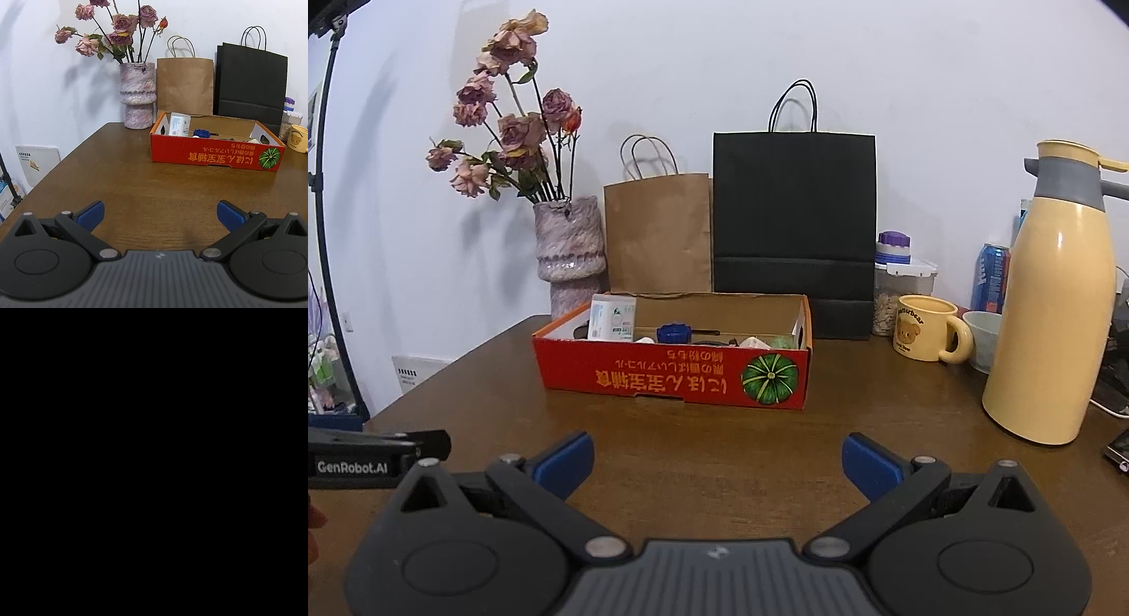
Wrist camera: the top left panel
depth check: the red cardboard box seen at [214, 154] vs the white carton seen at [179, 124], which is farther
white carton

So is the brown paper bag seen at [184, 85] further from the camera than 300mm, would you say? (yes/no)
yes

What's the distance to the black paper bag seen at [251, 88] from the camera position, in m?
0.502

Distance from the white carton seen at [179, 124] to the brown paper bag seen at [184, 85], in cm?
21.4

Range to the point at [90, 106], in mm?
750

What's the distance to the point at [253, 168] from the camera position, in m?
0.378

